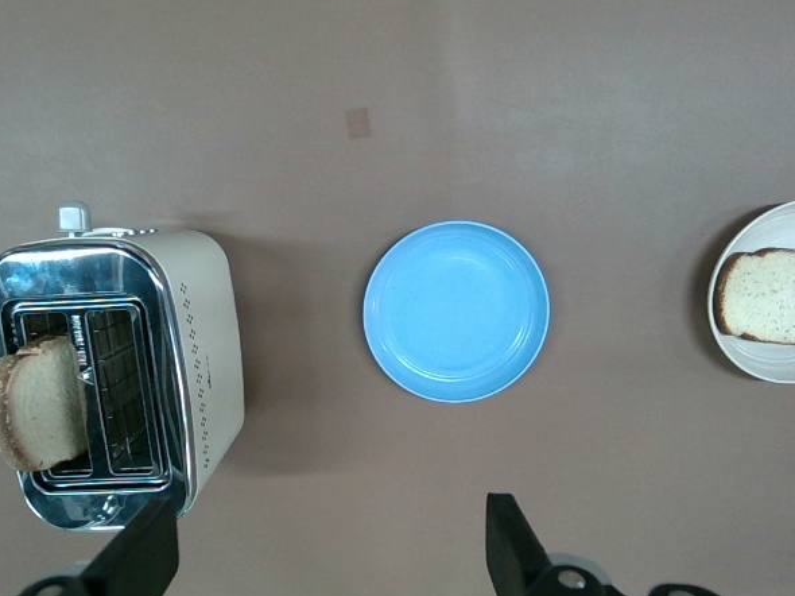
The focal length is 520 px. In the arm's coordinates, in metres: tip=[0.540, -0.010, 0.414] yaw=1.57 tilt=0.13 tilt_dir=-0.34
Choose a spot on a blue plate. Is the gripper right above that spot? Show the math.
Blue plate: at (454, 298)
Going straight down, the gripper lands at: (374, 287)
Gap right in the picture ≈ 0.087 m
Gap up in the picture ≈ -0.016 m
Picture right, in the arm's axes = (cos(yaw), sin(yaw)) = (cos(1.57), sin(1.57)) = (0.001, 1.000)
Picture up, in the arm's axes = (-sin(yaw), cos(yaw)) = (-1.000, 0.001)
Move = gap right * picture right + gap up * picture up = 0.087 * (0.001, 1.000) + (-0.016) * (-1.000, 0.001) = (0.016, 0.087) m
Target = tip + move = (0.540, -0.010) + (0.016, 0.087) = (0.556, 0.077) m
Length of the move = sqrt(0.016^2 + 0.087^2) = 0.088 m
Lined up (within 0.02 m)? 0.088 >= 0.02, so no
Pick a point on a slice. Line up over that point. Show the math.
Slice: at (35, 395)
Going straight down, the gripper lands at: (374, 287)
Gap right in the picture ≈ -0.253 m
Gap up in the picture ≈ -0.046 m
Picture right, in the arm's axes = (cos(yaw), sin(yaw)) = (cos(1.57), sin(1.57)) = (0.001, 1.000)
Picture up, in the arm's axes = (-sin(yaw), cos(yaw)) = (-1.000, 0.001)
Move = gap right * picture right + gap up * picture up = -0.253 * (0.001, 1.000) + (-0.046) * (-1.000, 0.001) = (0.046, -0.253) m
Target = tip + move = (0.540, -0.010) + (0.046, -0.253) = (0.586, -0.263) m
Length of the move = sqrt(0.046^2 + (-0.253)^2) = 0.257 m
Lined up before the move (within 0.02 m)? 0.257 >= 0.02, so no
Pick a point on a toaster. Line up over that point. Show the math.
Toaster: at (140, 298)
Going straight down, the gripper lands at: (374, 287)
Gap right in the picture ≈ -0.175 m
Gap up in the picture ≈ 0.023 m (as if seen from straight overhead; perspective puts the point's pixel below the landing spot)
Picture right, in the arm's axes = (cos(yaw), sin(yaw)) = (cos(1.57), sin(1.57)) = (0.001, 1.000)
Picture up, in the arm's axes = (-sin(yaw), cos(yaw)) = (-1.000, 0.001)
Move = gap right * picture right + gap up * picture up = -0.175 * (0.001, 1.000) + 0.023 * (-1.000, 0.001) = (-0.023, -0.175) m
Target = tip + move = (0.540, -0.010) + (-0.023, -0.175) = (0.517, -0.185) m
Length of the move = sqrt((-0.023)^2 + (-0.175)^2) = 0.177 m
Lined up before the move (within 0.02 m)? 0.177 >= 0.02, so no
